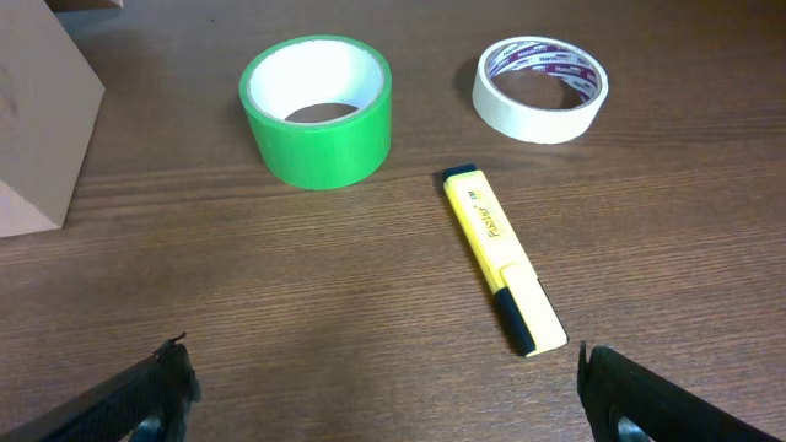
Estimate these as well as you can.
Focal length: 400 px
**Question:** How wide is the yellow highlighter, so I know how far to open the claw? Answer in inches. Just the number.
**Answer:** 1.0

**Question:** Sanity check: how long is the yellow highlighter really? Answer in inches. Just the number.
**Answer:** 4.5

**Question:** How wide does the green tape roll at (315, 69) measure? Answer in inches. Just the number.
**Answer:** 3.2

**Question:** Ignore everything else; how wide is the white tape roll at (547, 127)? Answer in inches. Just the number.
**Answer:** 3.3

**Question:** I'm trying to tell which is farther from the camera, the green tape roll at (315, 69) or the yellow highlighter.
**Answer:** green tape roll

